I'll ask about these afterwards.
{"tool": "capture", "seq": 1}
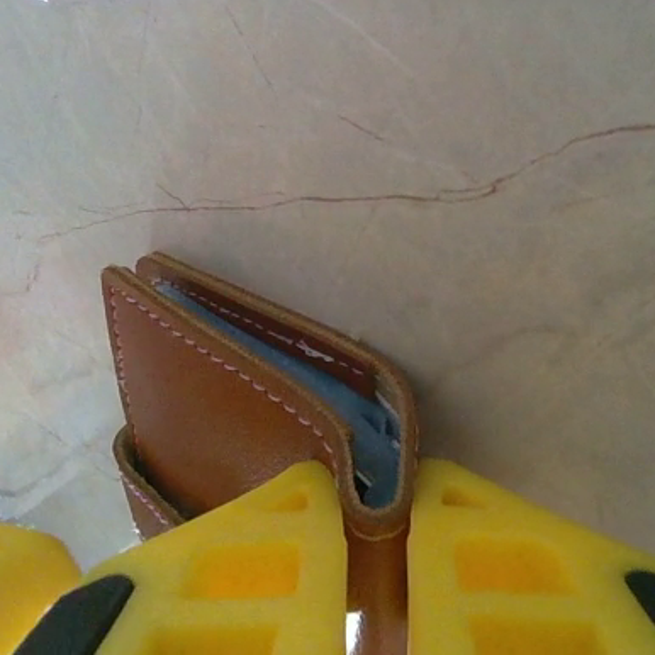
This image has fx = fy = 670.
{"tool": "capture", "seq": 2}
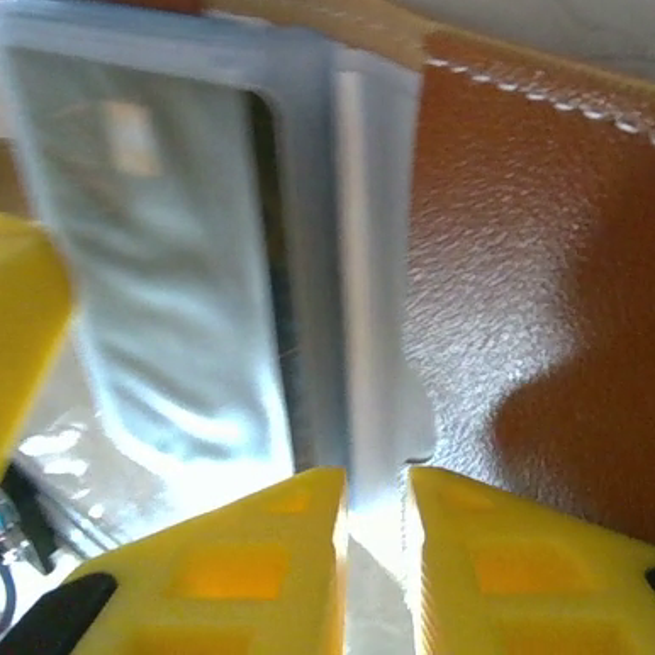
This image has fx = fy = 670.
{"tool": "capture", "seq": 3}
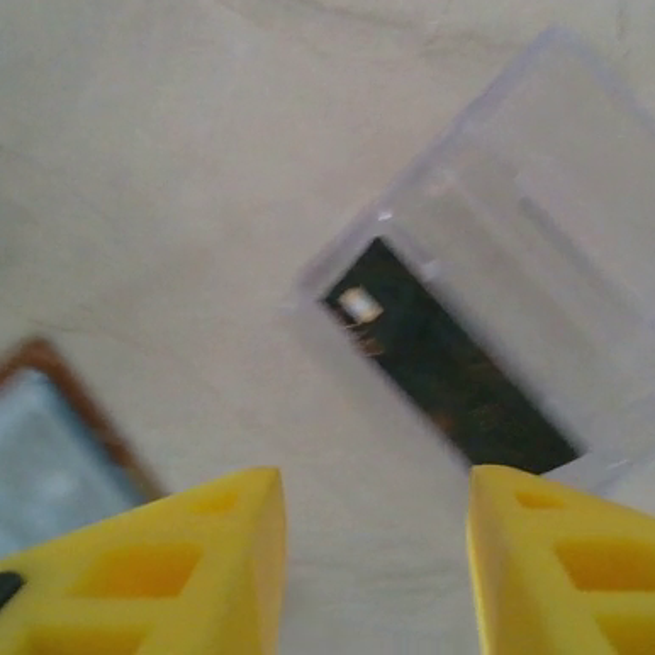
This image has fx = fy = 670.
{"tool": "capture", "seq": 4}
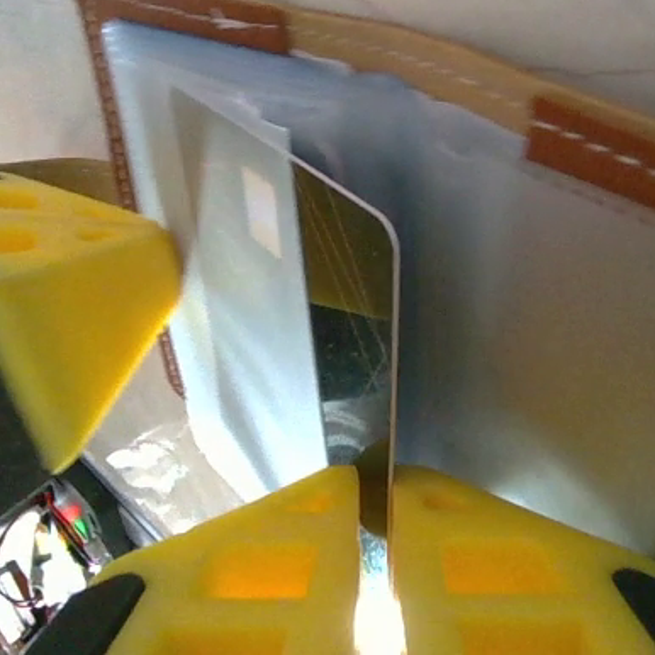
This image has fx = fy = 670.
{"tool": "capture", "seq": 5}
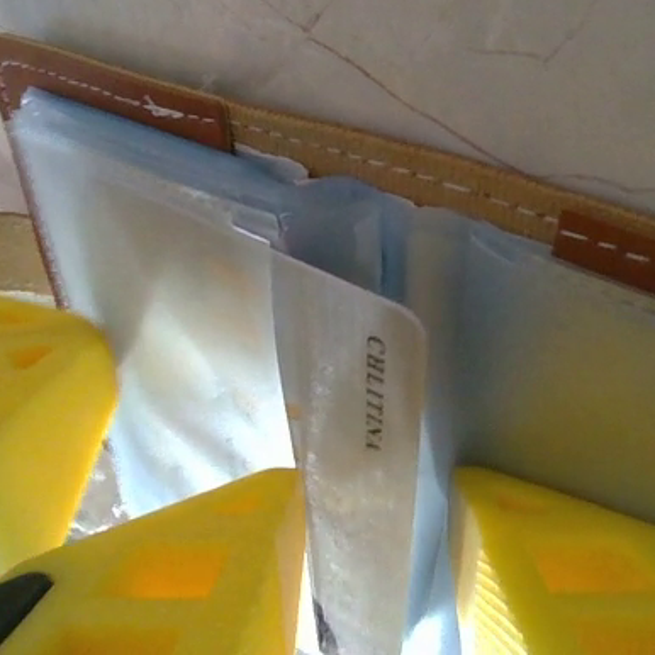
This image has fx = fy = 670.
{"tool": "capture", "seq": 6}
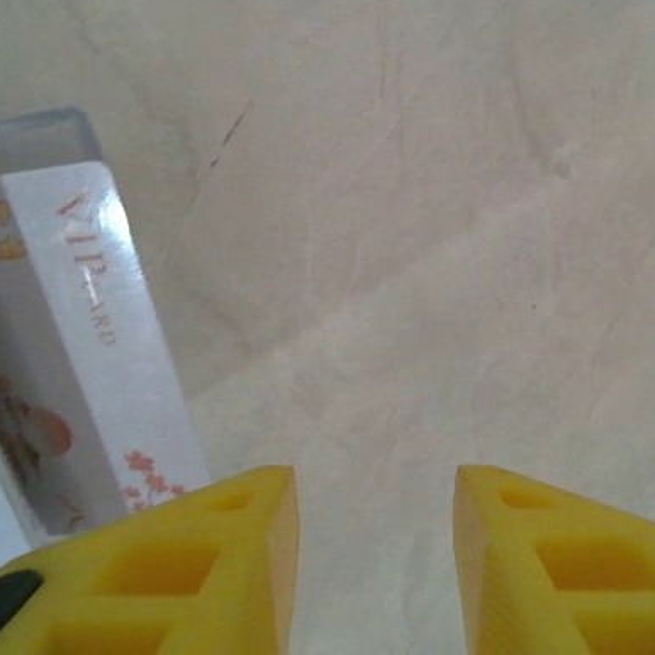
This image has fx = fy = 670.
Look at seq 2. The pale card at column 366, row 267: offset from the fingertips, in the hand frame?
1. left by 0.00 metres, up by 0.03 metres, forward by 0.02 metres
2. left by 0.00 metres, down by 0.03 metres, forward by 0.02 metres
1.
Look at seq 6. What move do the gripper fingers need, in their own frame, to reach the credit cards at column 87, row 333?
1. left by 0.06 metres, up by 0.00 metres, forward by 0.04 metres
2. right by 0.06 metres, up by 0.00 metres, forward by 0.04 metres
1.
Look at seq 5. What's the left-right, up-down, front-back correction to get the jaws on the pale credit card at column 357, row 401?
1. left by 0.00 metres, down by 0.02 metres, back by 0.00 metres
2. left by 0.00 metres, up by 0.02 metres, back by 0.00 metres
2.
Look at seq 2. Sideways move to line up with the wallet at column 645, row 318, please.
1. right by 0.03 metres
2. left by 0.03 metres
1.
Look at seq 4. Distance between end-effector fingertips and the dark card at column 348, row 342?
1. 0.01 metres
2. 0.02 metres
2.
